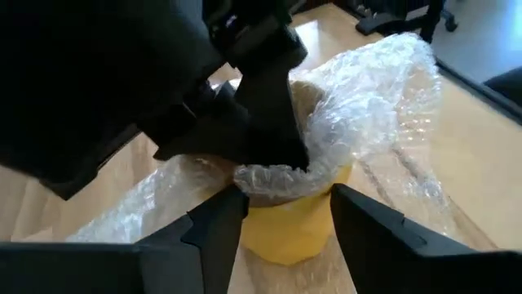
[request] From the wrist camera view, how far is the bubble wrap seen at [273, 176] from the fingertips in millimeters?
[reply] The fingertips are 12 mm from the bubble wrap seen at [273, 176].
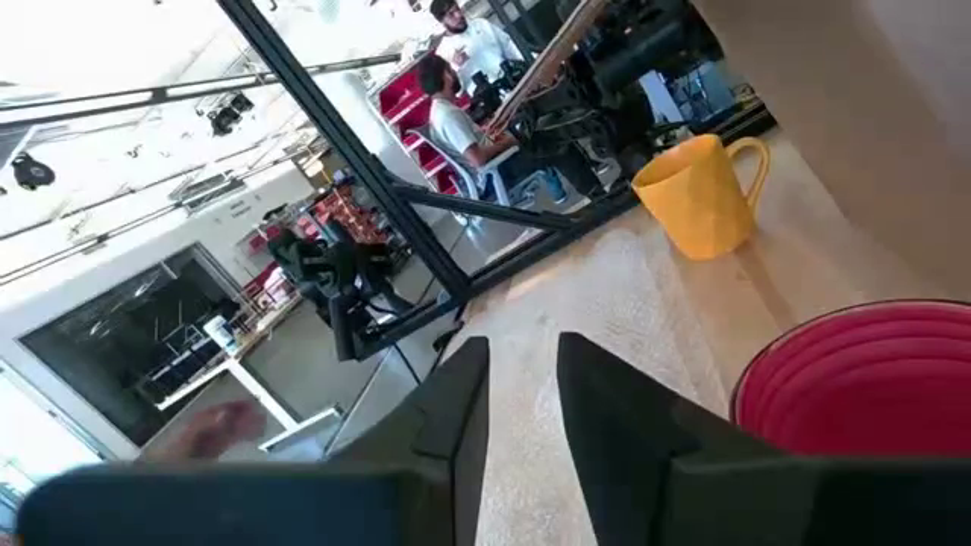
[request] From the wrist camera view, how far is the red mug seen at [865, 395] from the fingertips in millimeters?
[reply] The fingertips are 163 mm from the red mug seen at [865, 395].
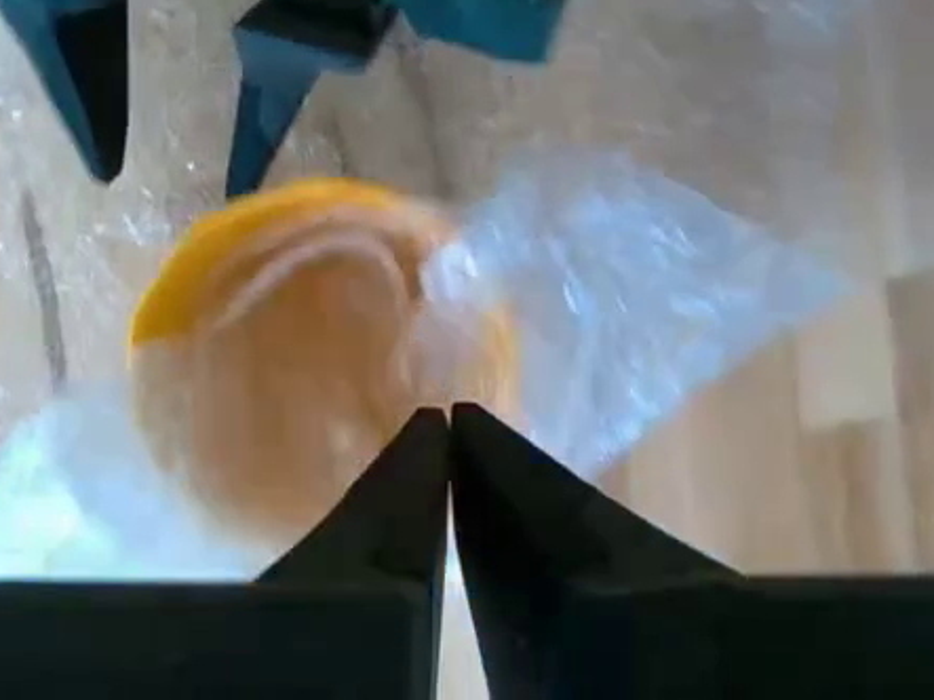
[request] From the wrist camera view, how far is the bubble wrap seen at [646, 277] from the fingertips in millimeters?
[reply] The fingertips are 174 mm from the bubble wrap seen at [646, 277].
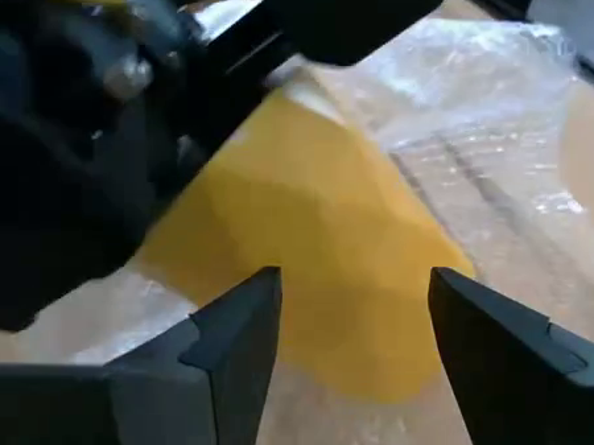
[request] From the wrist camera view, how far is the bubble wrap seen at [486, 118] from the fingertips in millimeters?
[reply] The fingertips are 199 mm from the bubble wrap seen at [486, 118].
